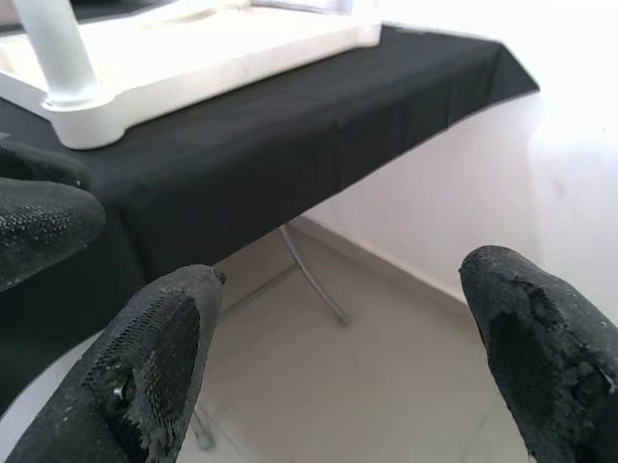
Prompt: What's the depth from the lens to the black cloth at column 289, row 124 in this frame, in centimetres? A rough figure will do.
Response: Approximately 41 centimetres.

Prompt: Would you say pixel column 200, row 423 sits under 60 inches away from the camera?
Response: Yes.

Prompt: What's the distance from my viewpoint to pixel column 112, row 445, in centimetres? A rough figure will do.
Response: Approximately 6 centimetres.

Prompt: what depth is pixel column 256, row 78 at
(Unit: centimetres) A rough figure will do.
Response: Approximately 49 centimetres.

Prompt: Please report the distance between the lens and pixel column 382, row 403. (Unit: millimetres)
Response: Approximately 840 millimetres.

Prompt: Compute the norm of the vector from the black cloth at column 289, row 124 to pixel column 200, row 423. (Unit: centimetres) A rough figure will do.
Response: Approximately 68 centimetres.

